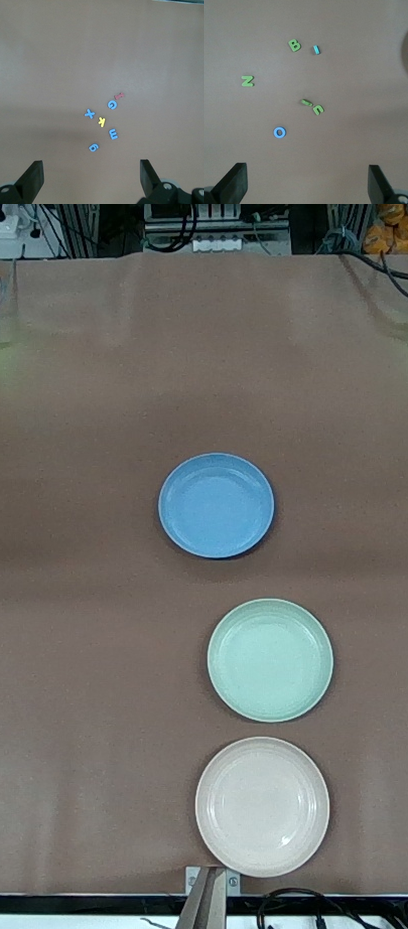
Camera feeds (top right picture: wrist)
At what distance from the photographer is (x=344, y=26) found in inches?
21.80

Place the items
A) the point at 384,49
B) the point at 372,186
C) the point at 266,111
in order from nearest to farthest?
the point at 372,186
the point at 384,49
the point at 266,111

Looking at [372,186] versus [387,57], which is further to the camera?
[387,57]

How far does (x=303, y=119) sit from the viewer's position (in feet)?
1.95

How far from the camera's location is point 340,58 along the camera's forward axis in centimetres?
56.5

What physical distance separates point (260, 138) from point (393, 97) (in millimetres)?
401

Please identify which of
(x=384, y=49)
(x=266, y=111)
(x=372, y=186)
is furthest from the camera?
(x=266, y=111)

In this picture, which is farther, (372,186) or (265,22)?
(265,22)

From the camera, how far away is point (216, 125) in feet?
2.03

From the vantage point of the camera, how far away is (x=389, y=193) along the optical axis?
11.2 cm

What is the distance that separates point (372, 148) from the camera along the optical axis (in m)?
0.59

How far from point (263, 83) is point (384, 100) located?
13.57 inches

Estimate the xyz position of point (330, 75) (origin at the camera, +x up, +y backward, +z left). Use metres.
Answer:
(0.074, -0.573, -0.070)

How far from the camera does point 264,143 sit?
614 mm

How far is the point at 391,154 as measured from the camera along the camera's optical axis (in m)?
0.58

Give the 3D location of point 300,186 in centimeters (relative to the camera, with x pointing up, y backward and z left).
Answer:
(-25.2, -62.1, 1.6)

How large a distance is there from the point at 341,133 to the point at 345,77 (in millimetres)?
159

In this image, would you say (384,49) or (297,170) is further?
(297,170)

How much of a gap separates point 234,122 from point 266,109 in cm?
10.3

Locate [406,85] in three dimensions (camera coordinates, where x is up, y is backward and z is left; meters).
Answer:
(0.047, -0.557, -0.281)

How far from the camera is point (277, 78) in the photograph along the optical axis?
587 millimetres

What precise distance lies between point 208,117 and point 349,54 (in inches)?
17.49

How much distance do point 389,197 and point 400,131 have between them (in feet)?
1.70
